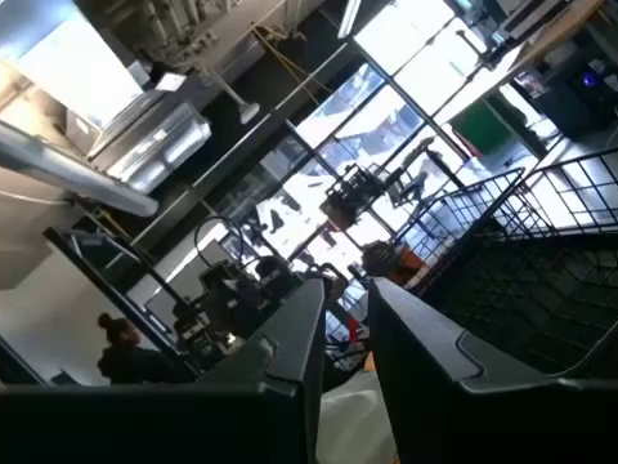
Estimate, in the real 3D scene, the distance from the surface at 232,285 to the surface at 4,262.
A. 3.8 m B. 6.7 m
A.
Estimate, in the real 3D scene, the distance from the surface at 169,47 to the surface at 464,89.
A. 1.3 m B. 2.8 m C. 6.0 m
B.
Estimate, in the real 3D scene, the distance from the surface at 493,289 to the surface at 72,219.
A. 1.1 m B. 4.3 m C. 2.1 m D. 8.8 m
B.
